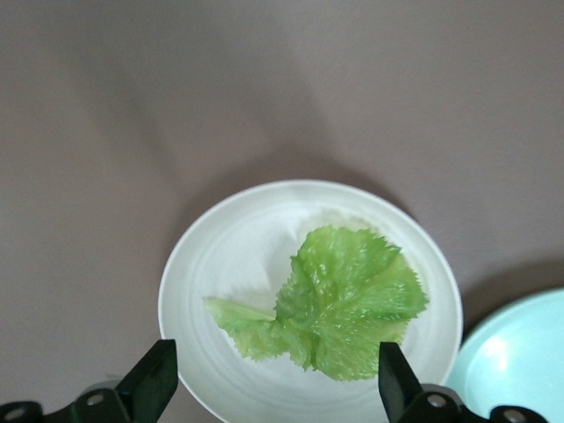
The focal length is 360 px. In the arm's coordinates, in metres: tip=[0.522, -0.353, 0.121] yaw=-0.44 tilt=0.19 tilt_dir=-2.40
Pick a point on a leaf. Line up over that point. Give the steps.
Leaf: pixel (329, 302)
Where the gripper would land: (295, 278)
Offset right in the image ≈ 0.025 m
Offset up in the image ≈ -0.025 m
Image right, in the arm's axes = (cos(yaw), sin(yaw)) = (cos(-0.44), sin(-0.44)) = (0.905, -0.426)
Image up, in the arm's axes = (-sin(yaw), cos(yaw)) = (0.426, 0.905)
Move = offset right × image right + offset up × image up = 0.025 × (0.905, -0.426) + (-0.025) × (0.426, 0.905) = (0.012, -0.033) m
New position = tip + move = (0.522, -0.353) + (0.012, -0.033) = (0.534, -0.386) m
Distance to move = √(0.012² + (-0.033)²) = 0.035 m
Lined up before the move (within 0.02 m)? 0.035 ≥ 0.02, so no
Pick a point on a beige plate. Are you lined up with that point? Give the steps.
Beige plate: pixel (209, 270)
Where the gripper would land: (295, 278)
Offset right in the image ≈ -0.068 m
Offset up in the image ≈ -0.002 m
Image right, in the arm's axes = (cos(yaw), sin(yaw)) = (cos(-0.44), sin(-0.44)) = (0.905, -0.426)
Image up, in the arm's axes = (-sin(yaw), cos(yaw)) = (0.426, 0.905)
Move = offset right × image right + offset up × image up = -0.068 × (0.905, -0.426) + (-0.002) × (0.426, 0.905) = (-0.062, 0.027) m
New position = tip + move = (0.522, -0.353) + (-0.062, 0.027) = (0.460, -0.326) m
Distance to move = √((-0.062)² + 0.027²) = 0.068 m
Lined up (within 0.02 m)? 0.068 ≥ 0.02, so no
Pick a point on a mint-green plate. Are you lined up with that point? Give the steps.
Mint-green plate: pixel (539, 353)
Where the gripper would land: (295, 278)
Offset right in the image ≈ 0.189 m
Offset up in the image ≈ -0.069 m
Image right, in the arm's axes = (cos(yaw), sin(yaw)) = (cos(-0.44), sin(-0.44)) = (0.905, -0.426)
Image up, in the arm's axes = (-sin(yaw), cos(yaw)) = (0.426, 0.905)
Move = offset right × image right + offset up × image up = 0.189 × (0.905, -0.426) + (-0.069) × (0.426, 0.905) = (0.142, -0.143) m
New position = tip + move = (0.522, -0.353) + (0.142, -0.143) = (0.664, -0.496) m
Distance to move = √(0.142² + (-0.143)²) = 0.202 m
Lined up (within 0.02 m)? 0.202 ≥ 0.02, so no
